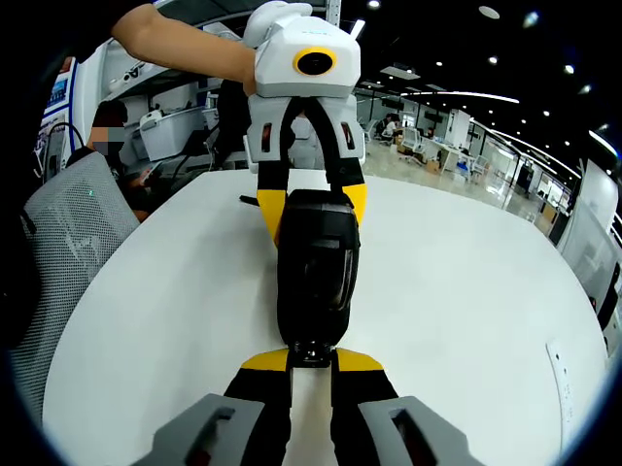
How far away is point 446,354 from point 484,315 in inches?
3.19

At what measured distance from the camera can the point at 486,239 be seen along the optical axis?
28.3 centimetres

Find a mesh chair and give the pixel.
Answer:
(68, 244)

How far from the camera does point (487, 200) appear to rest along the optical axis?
2716 mm

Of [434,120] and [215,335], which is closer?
[215,335]

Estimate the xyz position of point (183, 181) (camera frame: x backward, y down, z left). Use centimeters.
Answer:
(-98.5, -39.3, 76.1)

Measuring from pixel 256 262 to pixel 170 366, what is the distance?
0.416ft

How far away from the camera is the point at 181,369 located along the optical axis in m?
0.10

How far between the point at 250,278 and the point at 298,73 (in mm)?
176

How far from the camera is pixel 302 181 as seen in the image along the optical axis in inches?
16.00

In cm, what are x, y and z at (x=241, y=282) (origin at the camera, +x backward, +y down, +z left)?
(-17.5, 3.1, 6.4)

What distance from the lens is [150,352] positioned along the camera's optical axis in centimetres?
10.6

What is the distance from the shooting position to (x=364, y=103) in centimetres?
445.1

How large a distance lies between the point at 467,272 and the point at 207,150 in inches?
44.63

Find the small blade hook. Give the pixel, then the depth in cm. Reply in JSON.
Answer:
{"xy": [311, 350], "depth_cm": 11.6}

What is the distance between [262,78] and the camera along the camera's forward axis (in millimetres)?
108

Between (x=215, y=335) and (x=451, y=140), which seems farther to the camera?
(x=451, y=140)

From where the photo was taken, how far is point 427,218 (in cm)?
30.7

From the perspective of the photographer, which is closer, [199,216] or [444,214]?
[199,216]
